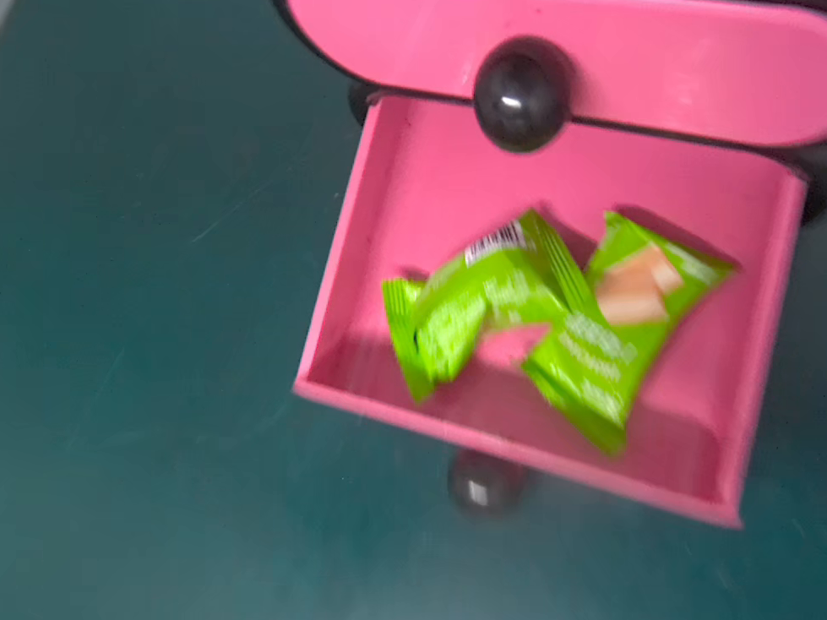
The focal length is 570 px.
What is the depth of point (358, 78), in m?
0.223
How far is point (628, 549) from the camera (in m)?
0.235
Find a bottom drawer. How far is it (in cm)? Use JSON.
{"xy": [434, 187], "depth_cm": 26.1}
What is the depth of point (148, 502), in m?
0.301
